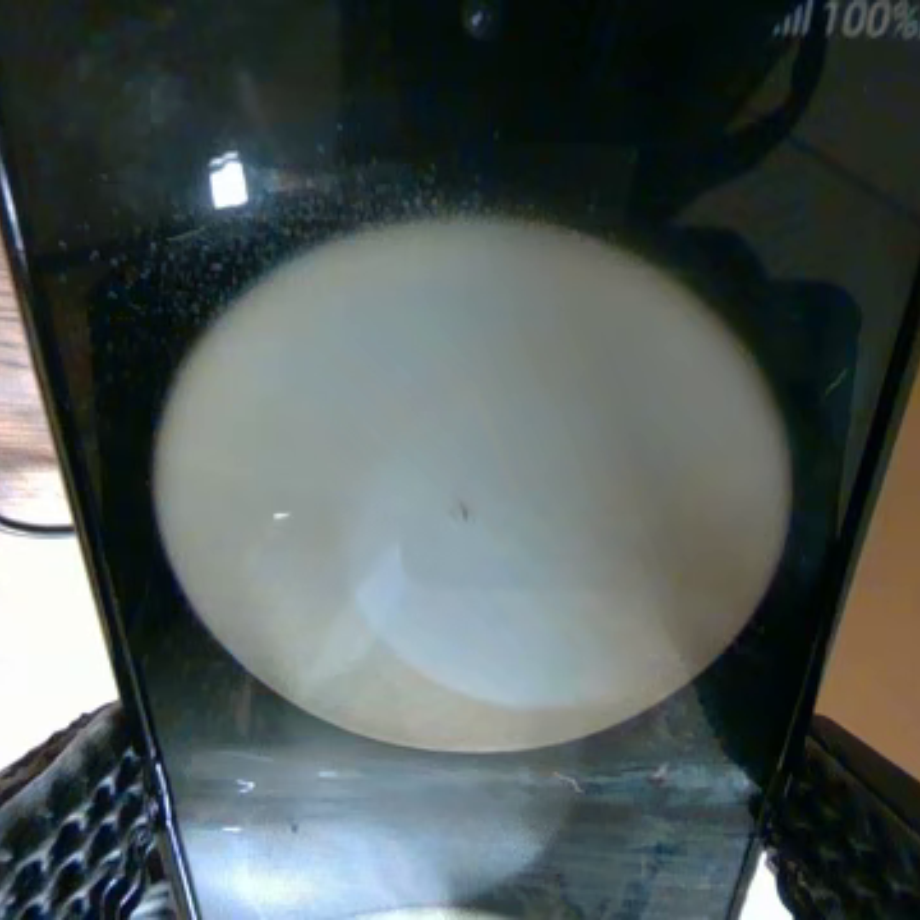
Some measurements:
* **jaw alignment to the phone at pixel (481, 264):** Right: 1 mm, then up: 57 mm.
